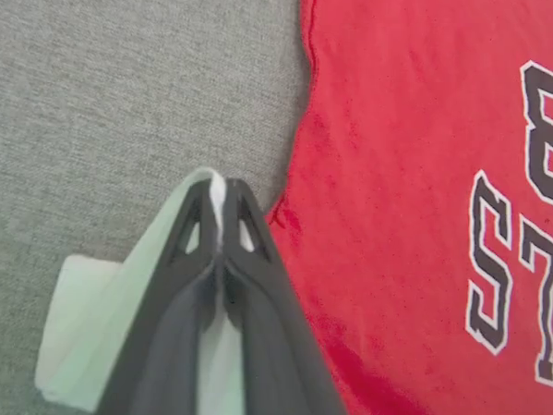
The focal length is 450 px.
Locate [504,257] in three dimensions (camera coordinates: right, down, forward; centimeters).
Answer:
(9.4, 2.0, 20.6)

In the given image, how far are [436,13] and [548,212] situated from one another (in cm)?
10.8

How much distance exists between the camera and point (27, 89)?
0.416 ft

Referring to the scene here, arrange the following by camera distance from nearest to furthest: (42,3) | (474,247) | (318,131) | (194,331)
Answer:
(194,331), (42,3), (318,131), (474,247)

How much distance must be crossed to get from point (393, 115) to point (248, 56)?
0.066m

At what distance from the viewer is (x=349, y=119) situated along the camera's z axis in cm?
17.9

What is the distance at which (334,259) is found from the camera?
6.32 inches

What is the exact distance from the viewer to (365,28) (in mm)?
199

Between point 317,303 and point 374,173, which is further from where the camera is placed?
point 374,173

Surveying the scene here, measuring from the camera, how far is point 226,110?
158 mm

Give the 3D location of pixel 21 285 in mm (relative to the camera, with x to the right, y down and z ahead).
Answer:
(-71, 22, 119)

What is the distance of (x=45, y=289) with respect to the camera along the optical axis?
0.400ft

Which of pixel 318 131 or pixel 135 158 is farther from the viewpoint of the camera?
pixel 318 131

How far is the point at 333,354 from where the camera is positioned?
0.153m

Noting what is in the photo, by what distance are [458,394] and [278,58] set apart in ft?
0.459

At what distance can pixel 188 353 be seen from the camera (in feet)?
0.221

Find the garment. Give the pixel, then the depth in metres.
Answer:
(427, 77), 0.210 metres

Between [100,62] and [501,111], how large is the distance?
18.8 cm
